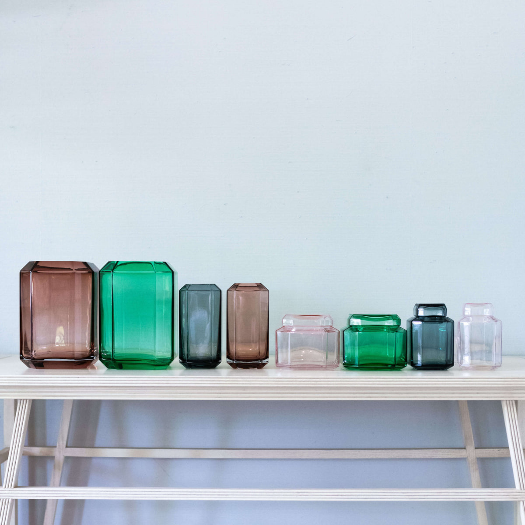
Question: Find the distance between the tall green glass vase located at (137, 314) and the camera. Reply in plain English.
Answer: 1.68 m from the camera.

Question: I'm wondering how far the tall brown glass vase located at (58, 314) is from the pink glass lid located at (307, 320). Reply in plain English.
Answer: About 0.61 m.

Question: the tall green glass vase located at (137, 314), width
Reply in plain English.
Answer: Roughly 0.18 m.

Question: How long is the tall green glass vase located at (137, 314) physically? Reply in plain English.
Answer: Maybe 0.26 m.

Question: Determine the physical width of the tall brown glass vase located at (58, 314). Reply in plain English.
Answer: Just about 0.19 m.

